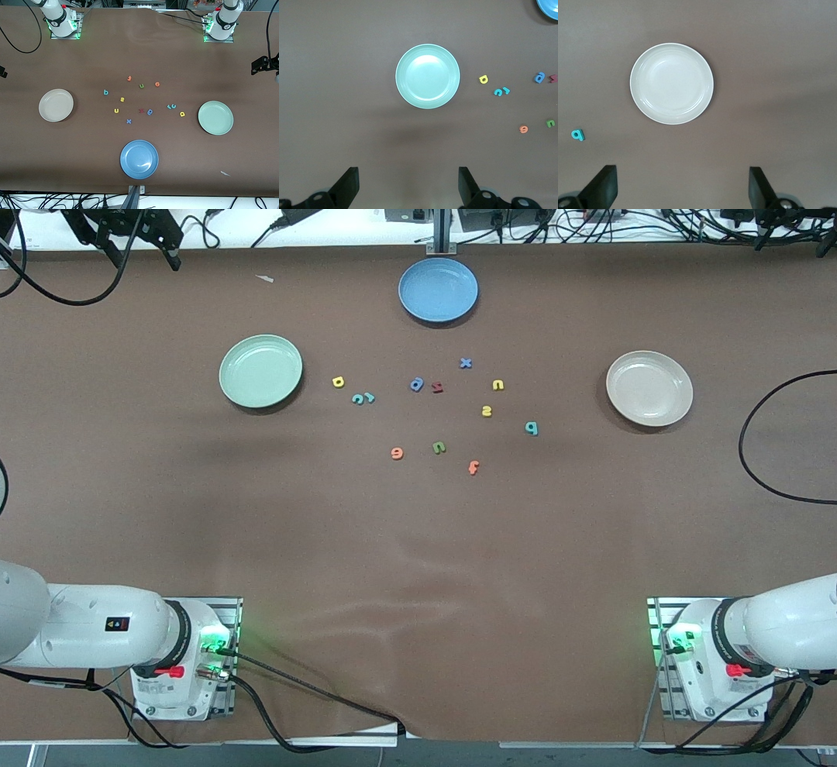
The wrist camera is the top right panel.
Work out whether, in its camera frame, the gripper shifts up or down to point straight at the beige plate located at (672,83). up
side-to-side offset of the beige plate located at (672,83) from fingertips left 5.3 cm
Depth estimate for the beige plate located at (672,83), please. 55.4 cm
